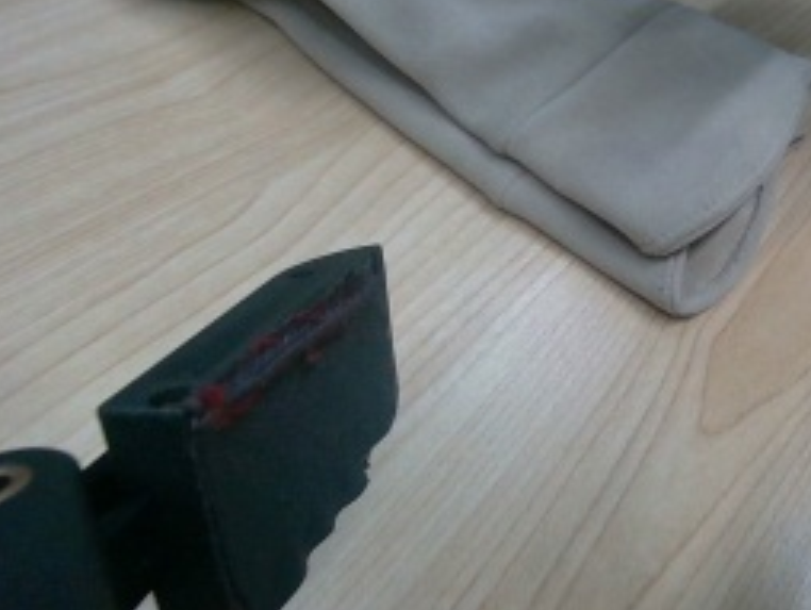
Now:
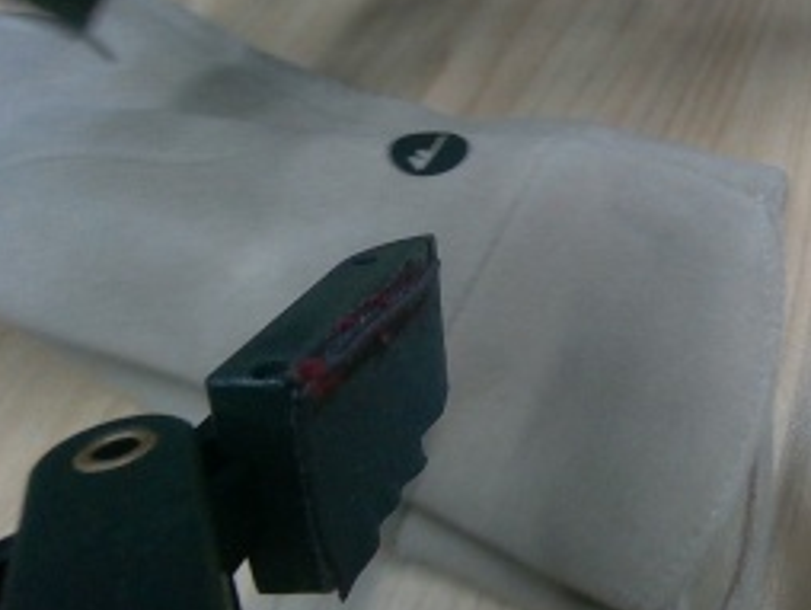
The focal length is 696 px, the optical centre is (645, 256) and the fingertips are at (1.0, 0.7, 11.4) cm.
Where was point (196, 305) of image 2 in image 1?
[433, 22]
